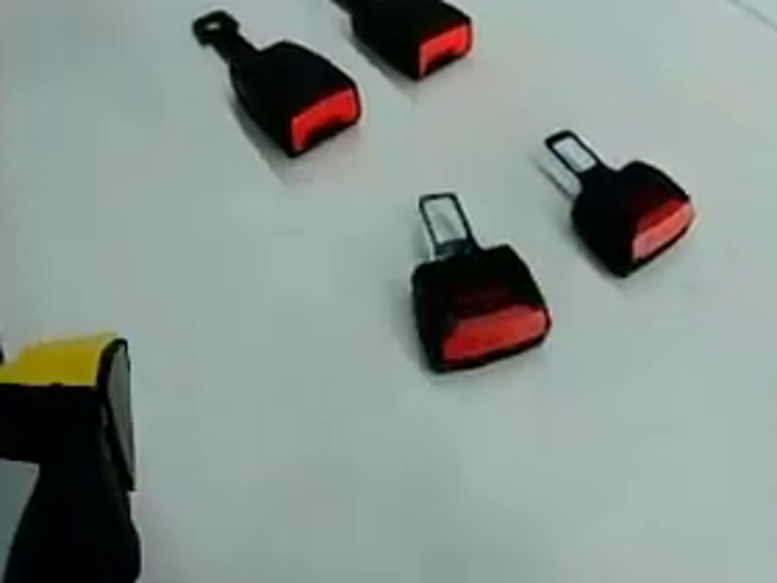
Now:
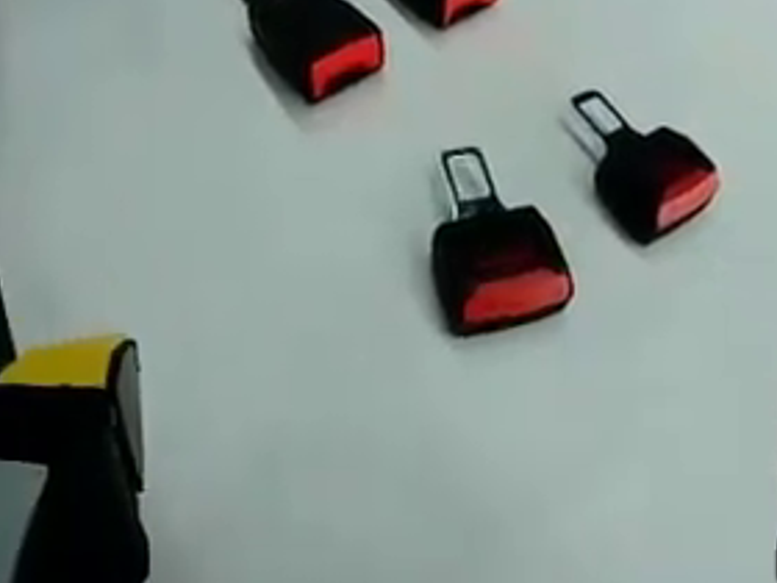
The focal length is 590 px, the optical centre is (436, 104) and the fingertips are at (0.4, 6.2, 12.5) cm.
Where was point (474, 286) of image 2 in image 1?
[453, 324]
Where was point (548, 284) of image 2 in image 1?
[525, 319]
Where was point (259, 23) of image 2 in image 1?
[241, 81]
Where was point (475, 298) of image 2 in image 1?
[455, 336]
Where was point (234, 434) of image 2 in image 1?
[224, 474]
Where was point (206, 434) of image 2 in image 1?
[199, 477]
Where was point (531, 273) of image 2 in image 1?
[508, 309]
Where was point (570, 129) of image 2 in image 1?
[544, 169]
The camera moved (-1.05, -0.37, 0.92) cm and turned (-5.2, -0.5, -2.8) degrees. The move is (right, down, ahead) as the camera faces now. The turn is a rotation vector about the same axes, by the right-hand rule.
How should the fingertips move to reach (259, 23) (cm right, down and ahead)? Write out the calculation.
In image 1: (241, 81)
Lens distortion: too large to triangulate
Depth by eye ≈ 31.7 cm
Right of the camera ≈ -9.9 cm
Down from the camera ≈ -4.5 cm
Offset = (right, down, depth) − fingertips = (-9.9, -4.5, 31.7) − (0.4, 6.2, 12.5) = (-10.3, -10.7, 19.2) cm
Between the fingers? no
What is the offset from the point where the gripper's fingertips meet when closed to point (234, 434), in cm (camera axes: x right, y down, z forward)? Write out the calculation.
In image 1: (224, 474)
Lens distortion: too large to triangulate
Depth by eye ≈ 19.4 cm
Right of the camera ≈ -7.9 cm
Down from the camera ≈ 12.9 cm
Offset = (right, down, depth) − fingertips = (-7.9, 12.9, 19.4) − (0.4, 6.2, 12.5) = (-8.3, 6.7, 6.9) cm
Between the fingers? no
